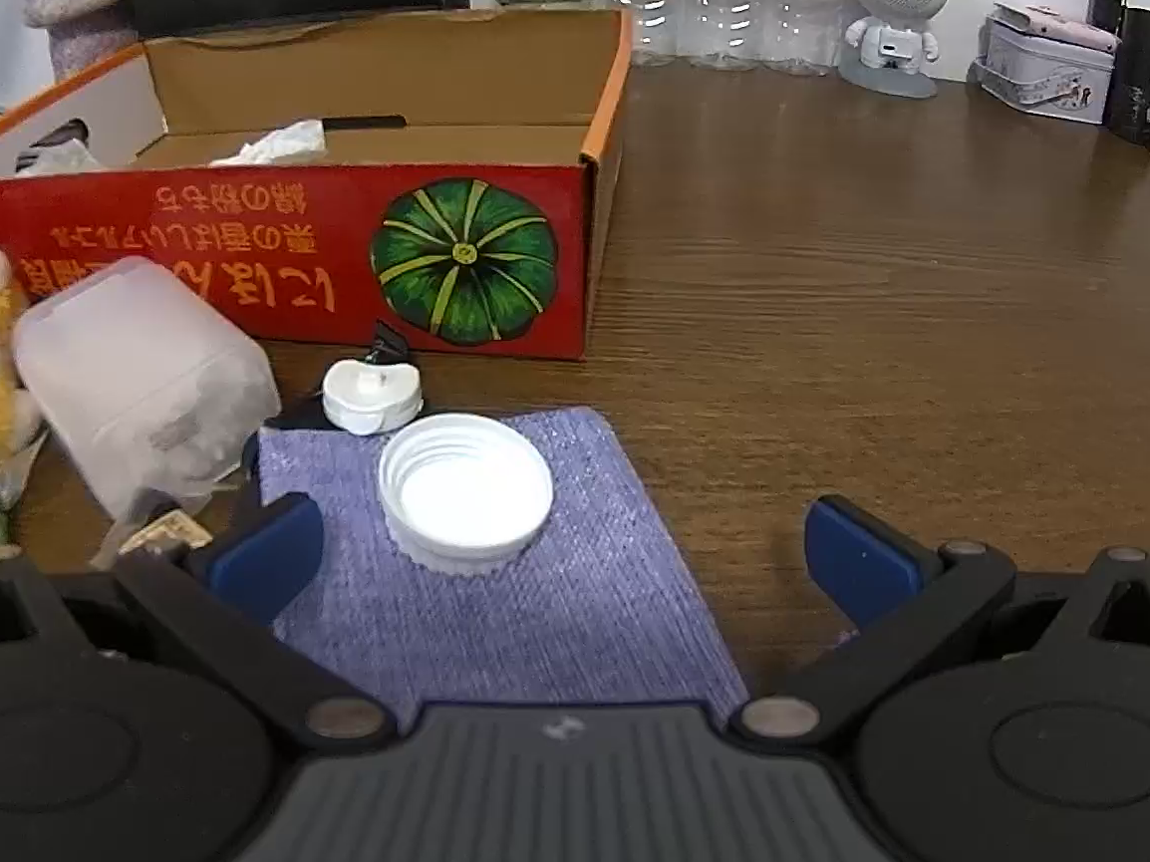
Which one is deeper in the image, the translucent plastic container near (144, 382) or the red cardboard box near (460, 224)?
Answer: the red cardboard box
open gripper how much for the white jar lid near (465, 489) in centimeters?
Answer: 4.0 cm
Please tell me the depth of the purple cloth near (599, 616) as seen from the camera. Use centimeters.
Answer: 15.6 cm
